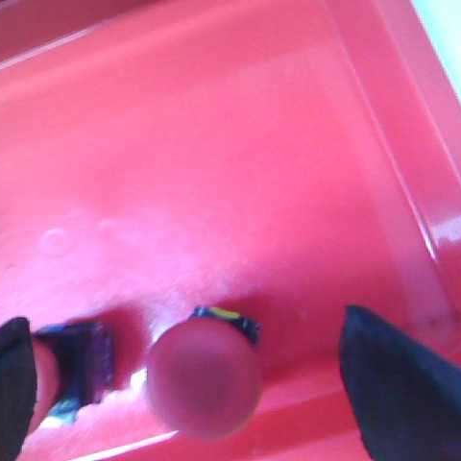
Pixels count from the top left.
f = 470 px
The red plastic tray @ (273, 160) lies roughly 5.4 in from the fingertips.
